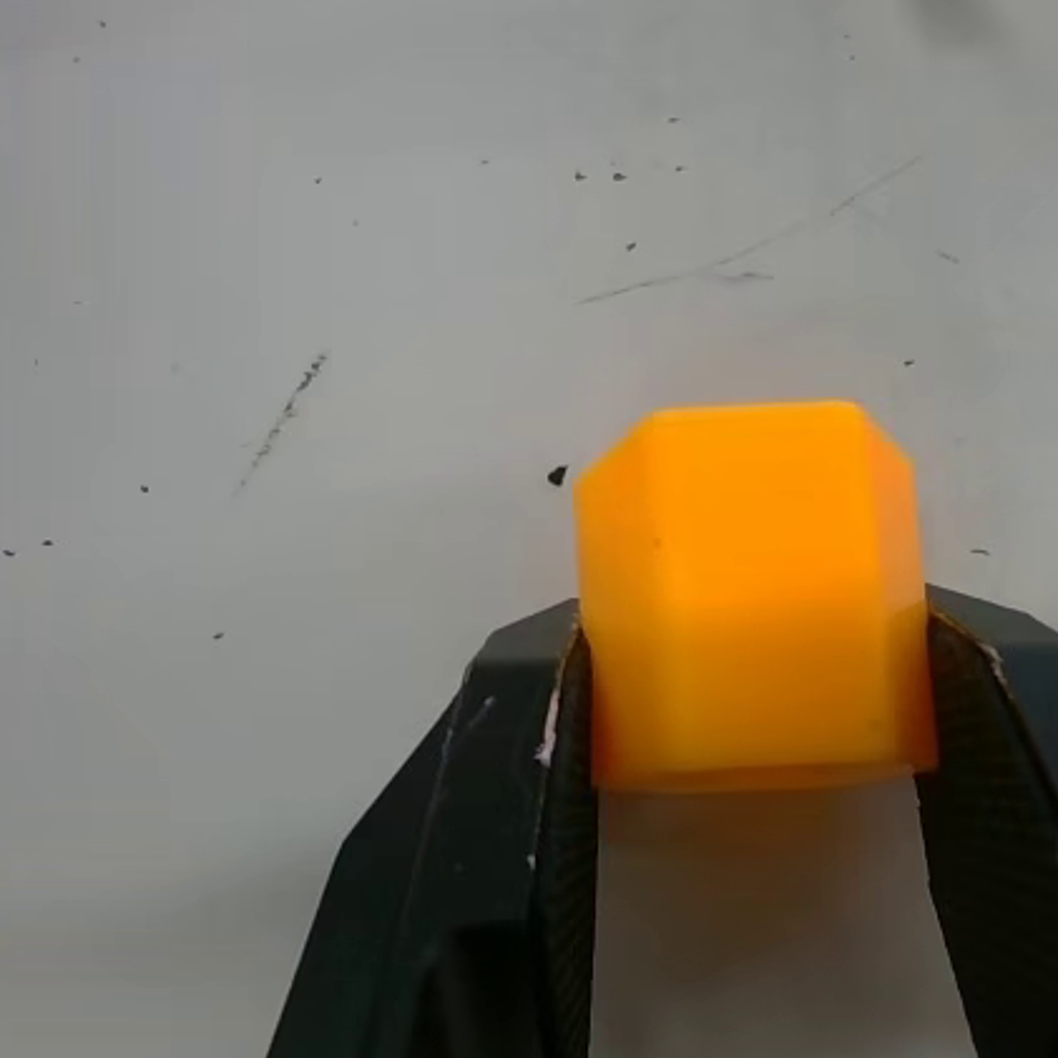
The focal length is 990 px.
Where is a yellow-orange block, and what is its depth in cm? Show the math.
Location: (745, 534)
Edges: (740, 407), (764, 784)
Apparent size = √((764 − 740)² + (784 − 407)²) = 378 px
True size ≈ 3.1 cm
Depth = focal length × true size / apparent size = 990 × 3.1 / 378 = 8.1 cm
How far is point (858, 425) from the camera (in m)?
0.084
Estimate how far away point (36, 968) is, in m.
0.092
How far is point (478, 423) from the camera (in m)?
0.111
